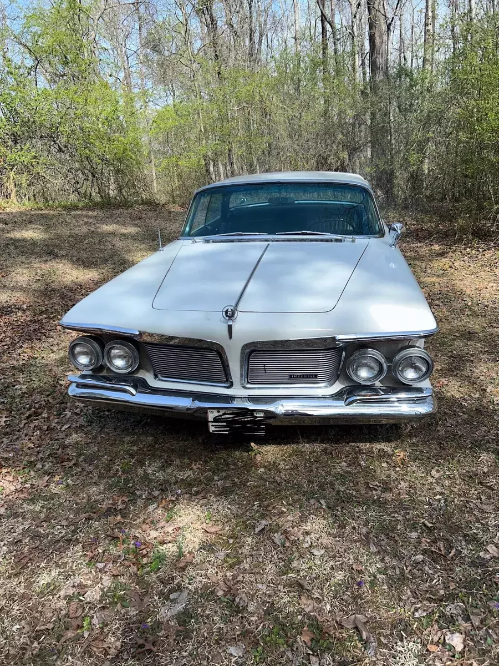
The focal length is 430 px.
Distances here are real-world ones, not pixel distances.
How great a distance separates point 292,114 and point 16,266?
1002cm

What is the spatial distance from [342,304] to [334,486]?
107 centimetres

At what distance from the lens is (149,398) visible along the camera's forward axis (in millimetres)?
2527

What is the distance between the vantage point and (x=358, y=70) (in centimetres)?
1477

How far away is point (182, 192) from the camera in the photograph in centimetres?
1579

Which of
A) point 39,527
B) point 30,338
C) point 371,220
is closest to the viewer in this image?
point 39,527

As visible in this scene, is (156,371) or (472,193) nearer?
(156,371)

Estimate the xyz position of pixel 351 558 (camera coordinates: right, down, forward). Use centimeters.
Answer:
(49, 109, 210)

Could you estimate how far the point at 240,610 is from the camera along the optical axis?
1877mm

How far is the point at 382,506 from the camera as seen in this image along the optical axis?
239cm

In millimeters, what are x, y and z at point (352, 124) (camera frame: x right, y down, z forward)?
(3179, -6418, 13297)

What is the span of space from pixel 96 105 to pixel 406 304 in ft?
46.2

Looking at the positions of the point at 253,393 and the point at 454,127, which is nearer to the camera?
the point at 253,393

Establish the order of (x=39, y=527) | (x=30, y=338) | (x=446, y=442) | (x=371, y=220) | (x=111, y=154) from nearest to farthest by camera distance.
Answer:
(x=39, y=527) < (x=446, y=442) < (x=371, y=220) < (x=30, y=338) < (x=111, y=154)

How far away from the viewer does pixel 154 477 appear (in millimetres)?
2670

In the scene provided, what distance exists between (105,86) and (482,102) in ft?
36.7

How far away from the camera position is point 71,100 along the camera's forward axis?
13203mm

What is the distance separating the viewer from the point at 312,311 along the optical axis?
2.41m

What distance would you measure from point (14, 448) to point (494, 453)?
3.21 metres

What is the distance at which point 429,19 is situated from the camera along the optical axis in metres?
14.7

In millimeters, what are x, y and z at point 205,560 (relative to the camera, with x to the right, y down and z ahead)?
(-213, 1115, 2119)

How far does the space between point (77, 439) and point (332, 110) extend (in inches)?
524
